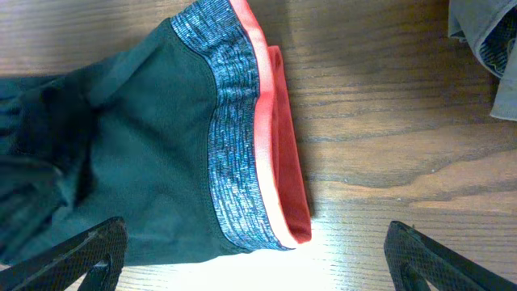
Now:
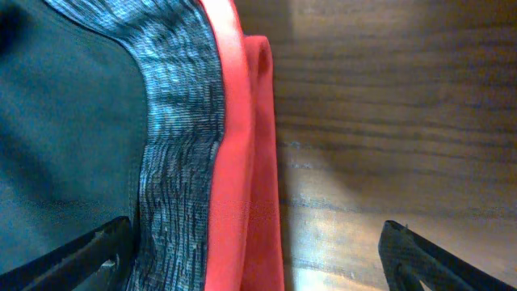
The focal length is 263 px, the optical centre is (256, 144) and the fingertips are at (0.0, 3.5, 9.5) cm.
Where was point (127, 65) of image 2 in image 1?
[206, 70]
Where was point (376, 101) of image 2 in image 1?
[344, 74]
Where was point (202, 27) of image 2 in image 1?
[247, 43]
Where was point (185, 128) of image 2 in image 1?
[238, 97]
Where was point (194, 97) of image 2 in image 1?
[242, 81]
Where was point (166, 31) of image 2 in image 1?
[228, 48]
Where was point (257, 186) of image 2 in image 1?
[281, 131]
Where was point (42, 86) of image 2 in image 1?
[160, 89]
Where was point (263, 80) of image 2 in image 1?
[279, 70]
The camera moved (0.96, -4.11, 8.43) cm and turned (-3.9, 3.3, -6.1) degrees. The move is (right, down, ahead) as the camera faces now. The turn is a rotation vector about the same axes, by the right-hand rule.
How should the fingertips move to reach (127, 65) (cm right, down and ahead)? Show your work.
In image 1: (206, 70)
Lens distortion: small
Without the rotation = (206, 70) rotated by (3.9, -3.3, 6.1) degrees = (198, 43)
Disparity in x = 198 - 127 = 71 px
Pixels from centre = 198 - 256 = -58 px
Depth = (focal length × move right - pixels from centre × move ahead) / disparity = (263 × 0.96 - (-58) × 8.43) / 71 = (252.48 - (-488.94)) / 71 = 741.42 / 71 = 10.4 cm
Right of the camera = (x - centre x) × depth / focal length = (127 - 256) × 10.4 / 263 = -5.1 cm
Down from the camera = (y - centre y) × depth / focal length = (65 - 144) × 10.4 / 263 = -3.1 cm
From the fingertips = (right, down, depth) - fingertips = (-5.1, -3.1, 10.4) - (0.0, 3.5, 9.5) = (-5.1, -6.6, 0.9) cm
If I closed now, would that point be between the fingertips? no
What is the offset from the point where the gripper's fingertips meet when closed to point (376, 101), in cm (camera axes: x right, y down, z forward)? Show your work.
In image 1: (344, 74)
Lens distortion: small
Without the rotation = (344, 74) rotated by (3.9, -3.3, 6.1) degrees = (337, 65)
Disparity in x = 337 - 376 = -39 px
Pixels from centre = 337 - 256 = 81 px
Depth = (focal length × move right - pixels from centre × move ahead) / disparity = (263 × 0.96 - 81 × 8.43) / (-39) = (252.48 - 682.83) / (-39) = -430.35 / (-39) = 11.0 cm
Right of the camera = (x - centre x) × depth / focal length = (376 - 256) × 11.0 / 263 = 5.0 cm
Down from the camera = (y - centre y) × depth / focal length = (101 - 144) × 11.0 / 263 = -1.8 cm
From the fingertips = (right, down, depth) - fingertips = (5.0, -1.8, 11.0) - (0.0, 3.5, 9.5) = (5.0, -5.3, 1.5) cm
If I closed now, would that point be between the fingertips? no
